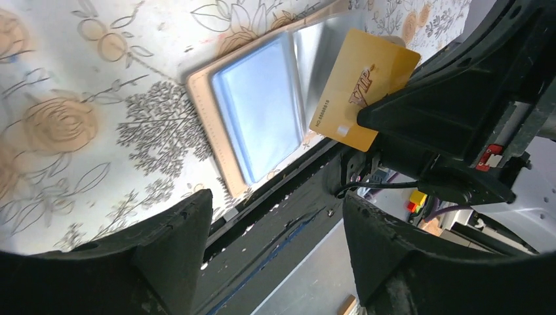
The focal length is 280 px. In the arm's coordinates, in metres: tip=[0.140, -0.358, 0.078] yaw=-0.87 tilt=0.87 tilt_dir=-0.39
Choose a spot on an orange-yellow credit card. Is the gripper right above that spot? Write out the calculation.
Orange-yellow credit card: pixel (375, 63)
Going straight down, the gripper lands at: (202, 153)
Error right in the picture ≈ 0.113 m
Error up in the picture ≈ 0.051 m
Picture right, in the arm's axes = (cos(yaw), sin(yaw)) = (cos(-0.87), sin(-0.87)) = (0.645, -0.764)
Picture up, in the arm's axes = (-sin(yaw), cos(yaw)) = (0.764, 0.645)
Move = error right × picture right + error up × picture up = 0.113 × (0.645, -0.764) + 0.051 × (0.764, 0.645) = (0.112, -0.053) m
Target = tip + move = (0.140, -0.358) + (0.112, -0.053) = (0.252, -0.411) m
Distance to move = √(0.112² + (-0.053)²) = 0.124 m
Lined up (within 0.02 m)? 0.124 ≥ 0.02, so no
